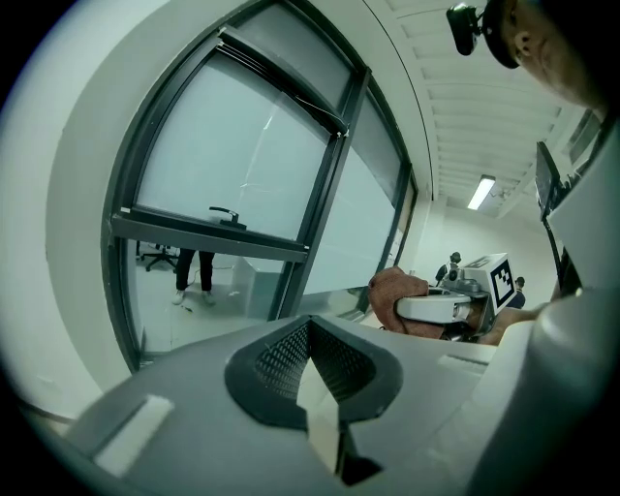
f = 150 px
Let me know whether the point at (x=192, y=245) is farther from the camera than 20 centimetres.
yes
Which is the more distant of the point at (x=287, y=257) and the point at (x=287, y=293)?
the point at (x=287, y=293)
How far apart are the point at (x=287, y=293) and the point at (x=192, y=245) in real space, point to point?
65.1 centimetres
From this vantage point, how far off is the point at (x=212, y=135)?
44.9 centimetres
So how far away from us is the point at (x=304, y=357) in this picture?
9.1 centimetres
